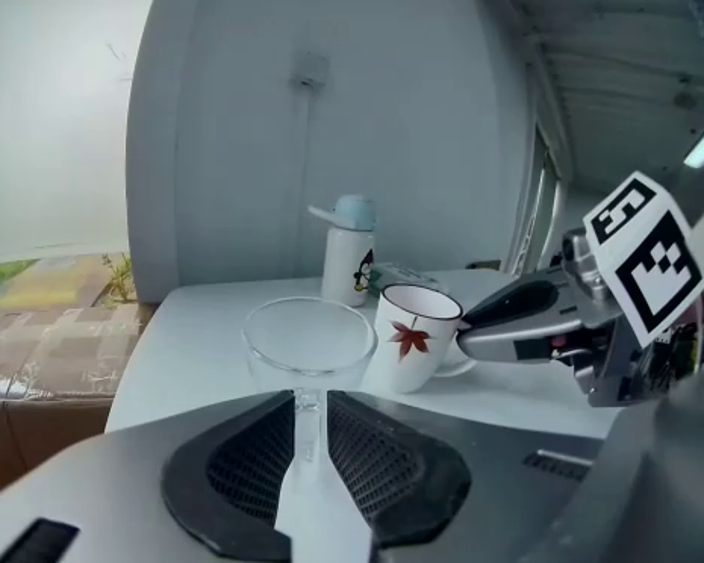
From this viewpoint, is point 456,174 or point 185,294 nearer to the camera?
point 185,294

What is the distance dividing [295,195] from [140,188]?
0.334m

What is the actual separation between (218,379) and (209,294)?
0.218 metres

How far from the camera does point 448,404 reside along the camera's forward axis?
0.230 m

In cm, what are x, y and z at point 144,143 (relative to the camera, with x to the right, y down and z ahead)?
(-35.6, -25.7, 26.6)

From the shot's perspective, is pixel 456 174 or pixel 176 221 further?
pixel 456 174

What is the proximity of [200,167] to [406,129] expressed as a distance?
0.608m

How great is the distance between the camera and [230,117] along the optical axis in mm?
361

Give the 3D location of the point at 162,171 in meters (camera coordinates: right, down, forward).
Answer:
(-0.339, -0.210, 0.307)

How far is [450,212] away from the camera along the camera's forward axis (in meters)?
0.939

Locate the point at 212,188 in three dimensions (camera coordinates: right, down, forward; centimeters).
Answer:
(-27.5, -19.4, 38.8)

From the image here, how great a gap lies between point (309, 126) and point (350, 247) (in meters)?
0.345

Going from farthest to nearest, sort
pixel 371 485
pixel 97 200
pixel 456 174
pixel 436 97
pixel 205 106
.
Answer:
pixel 456 174, pixel 436 97, pixel 97 200, pixel 205 106, pixel 371 485

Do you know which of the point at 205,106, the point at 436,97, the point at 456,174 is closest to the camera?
the point at 205,106

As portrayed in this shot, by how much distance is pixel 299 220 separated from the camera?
534mm

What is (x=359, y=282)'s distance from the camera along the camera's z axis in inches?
14.86

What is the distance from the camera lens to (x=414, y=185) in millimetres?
745

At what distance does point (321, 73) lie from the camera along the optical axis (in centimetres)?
43.4

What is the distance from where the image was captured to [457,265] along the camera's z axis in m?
1.135

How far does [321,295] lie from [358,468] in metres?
0.334

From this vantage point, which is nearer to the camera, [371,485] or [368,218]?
[371,485]

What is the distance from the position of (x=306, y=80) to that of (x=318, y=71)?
0.043 metres

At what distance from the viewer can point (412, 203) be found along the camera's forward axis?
30.12 inches
